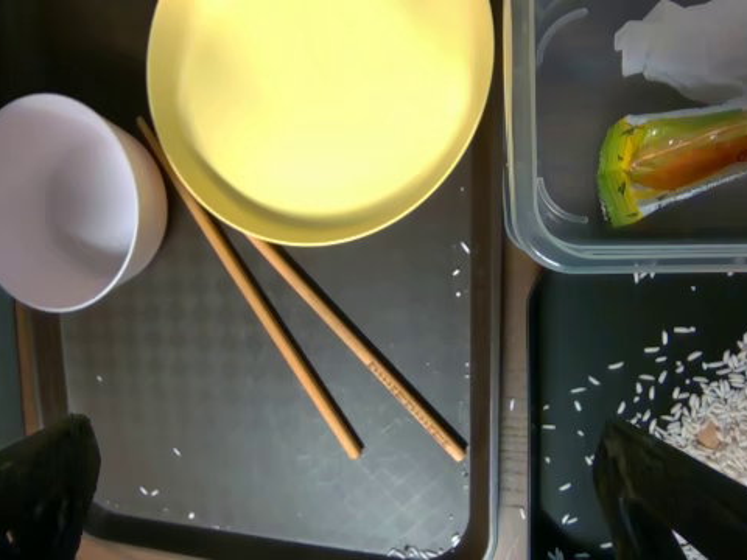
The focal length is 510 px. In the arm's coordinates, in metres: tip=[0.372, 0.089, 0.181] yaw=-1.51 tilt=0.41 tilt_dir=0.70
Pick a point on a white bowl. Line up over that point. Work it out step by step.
White bowl: at (66, 201)
Where the gripper would land: (429, 309)
Gap right in the picture ≈ -0.236 m
Gap up in the picture ≈ 0.059 m
Picture right, in the arm's axes = (cos(yaw), sin(yaw)) = (cos(-1.51), sin(-1.51)) = (0.061, -0.998)
Picture up, in the arm's axes = (-sin(yaw), cos(yaw)) = (0.998, 0.061)
Move = gap right × picture right + gap up × picture up = -0.236 × (0.061, -0.998) + 0.059 × (0.998, 0.061) = (0.044, 0.239) m
Target = tip + move = (0.372, 0.089) + (0.044, 0.239) = (0.416, 0.328) m
Length of the move = √(0.044² + 0.239²) = 0.243 m
Lined up before the move (within 0.02 m)? 0.243 ≥ 0.02, so no
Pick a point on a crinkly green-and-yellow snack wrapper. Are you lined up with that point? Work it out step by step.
Crinkly green-and-yellow snack wrapper: at (677, 153)
Where the gripper would land: (429, 309)
Gap right in the picture ≈ 0.107 m
Gap up in the picture ≈ 0.077 m
Picture right, in the arm's axes = (cos(yaw), sin(yaw)) = (cos(-1.51), sin(-1.51)) = (0.061, -0.998)
Picture up, in the arm's axes = (-sin(yaw), cos(yaw)) = (0.998, 0.061)
Move = gap right × picture right + gap up × picture up = 0.107 × (0.061, -0.998) + 0.077 × (0.998, 0.061) = (0.083, -0.102) m
Target = tip + move = (0.372, 0.089) + (0.083, -0.102) = (0.455, -0.013) m
Length of the move = √(0.083² + (-0.102)²) = 0.132 m
Lined up (within 0.02 m)? 0.132 ≥ 0.02, so no
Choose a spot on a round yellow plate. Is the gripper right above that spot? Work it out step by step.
Round yellow plate: at (318, 94)
Where the gripper would land: (429, 309)
Gap right in the picture ≈ -0.062 m
Gap up in the picture ≈ 0.116 m
Picture right, in the arm's axes = (cos(yaw), sin(yaw)) = (cos(-1.51), sin(-1.51)) = (0.061, -0.998)
Picture up, in the arm's axes = (-sin(yaw), cos(yaw)) = (0.998, 0.061)
Move = gap right × picture right + gap up × picture up = -0.062 × (0.061, -0.998) + 0.116 × (0.998, 0.061) = (0.112, 0.069) m
Target = tip + move = (0.372, 0.089) + (0.112, 0.069) = (0.484, 0.158) m
Length of the move = √(0.112² + 0.069²) = 0.132 m
Lined up (within 0.02 m)? 0.132 ≥ 0.02, so no
